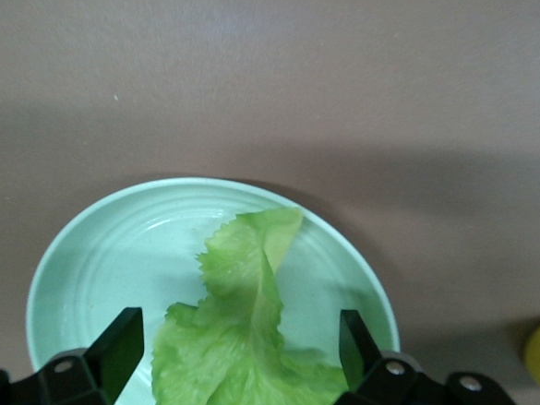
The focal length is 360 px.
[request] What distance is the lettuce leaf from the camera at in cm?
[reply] Approximately 19 centimeters.
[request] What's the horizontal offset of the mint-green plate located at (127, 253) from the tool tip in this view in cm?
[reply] 7 centimeters left.
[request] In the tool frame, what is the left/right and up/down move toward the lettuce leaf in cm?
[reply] 1 centimeter left; 3 centimeters down.
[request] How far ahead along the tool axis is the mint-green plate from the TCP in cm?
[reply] Approximately 4 centimeters.
